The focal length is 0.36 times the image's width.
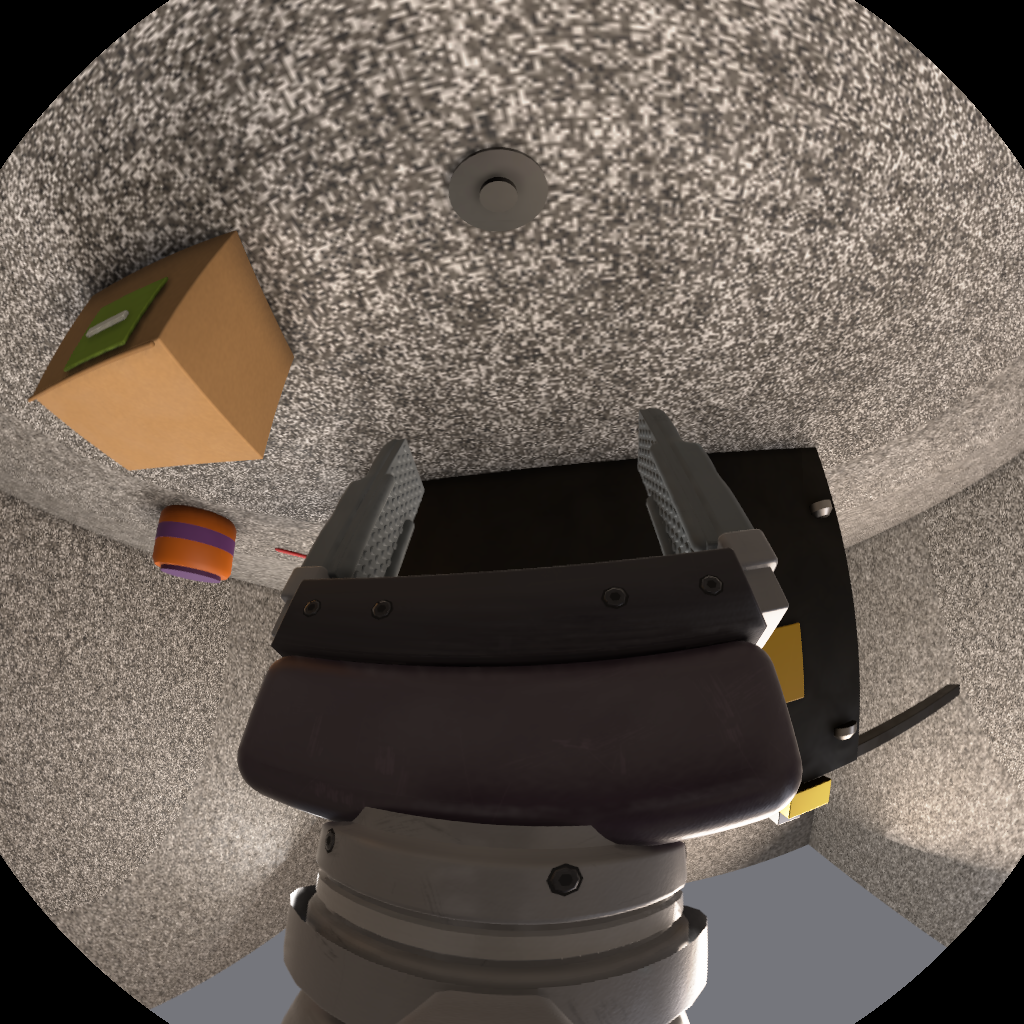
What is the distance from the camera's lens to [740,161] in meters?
0.146

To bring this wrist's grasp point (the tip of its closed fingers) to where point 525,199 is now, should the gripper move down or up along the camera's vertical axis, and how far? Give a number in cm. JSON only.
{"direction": "up", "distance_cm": 19.7}

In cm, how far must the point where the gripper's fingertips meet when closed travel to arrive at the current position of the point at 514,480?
48.6

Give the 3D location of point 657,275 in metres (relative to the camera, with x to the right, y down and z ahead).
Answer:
(0.130, -0.212, 0.268)

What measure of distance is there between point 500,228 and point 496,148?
0.067m

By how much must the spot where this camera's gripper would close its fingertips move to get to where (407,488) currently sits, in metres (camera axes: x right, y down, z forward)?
(-0.047, 0.016, -0.004)

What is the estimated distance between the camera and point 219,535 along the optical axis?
0.761 metres

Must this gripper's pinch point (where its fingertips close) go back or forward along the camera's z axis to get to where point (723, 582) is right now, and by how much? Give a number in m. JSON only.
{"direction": "back", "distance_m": 0.093}

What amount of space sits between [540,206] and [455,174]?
66mm

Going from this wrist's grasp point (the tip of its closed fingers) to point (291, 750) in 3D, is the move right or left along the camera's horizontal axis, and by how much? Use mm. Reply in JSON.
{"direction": "left", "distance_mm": 41}

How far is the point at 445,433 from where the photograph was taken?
0.521 metres

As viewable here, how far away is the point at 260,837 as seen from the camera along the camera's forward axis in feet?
4.276

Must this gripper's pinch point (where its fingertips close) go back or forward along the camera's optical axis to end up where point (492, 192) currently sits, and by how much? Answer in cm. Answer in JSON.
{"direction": "forward", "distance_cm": 3.4}

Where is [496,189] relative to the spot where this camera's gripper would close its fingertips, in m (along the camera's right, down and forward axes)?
(-0.015, -0.191, 0.032)

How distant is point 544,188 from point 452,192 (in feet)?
0.211

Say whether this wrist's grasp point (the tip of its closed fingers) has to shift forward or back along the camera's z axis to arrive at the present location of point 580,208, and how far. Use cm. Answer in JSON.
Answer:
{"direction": "forward", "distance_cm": 6.0}

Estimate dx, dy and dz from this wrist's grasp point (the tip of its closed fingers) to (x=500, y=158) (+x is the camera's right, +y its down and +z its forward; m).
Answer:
(-0.012, -0.208, 0.015)

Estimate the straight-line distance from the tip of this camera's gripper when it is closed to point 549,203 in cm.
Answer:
21.2

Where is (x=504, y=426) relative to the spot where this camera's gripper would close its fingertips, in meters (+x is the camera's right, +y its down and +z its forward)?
(-0.015, -0.095, 0.360)

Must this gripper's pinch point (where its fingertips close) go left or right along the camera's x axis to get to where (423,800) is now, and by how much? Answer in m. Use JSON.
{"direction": "left", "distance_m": 0.017}
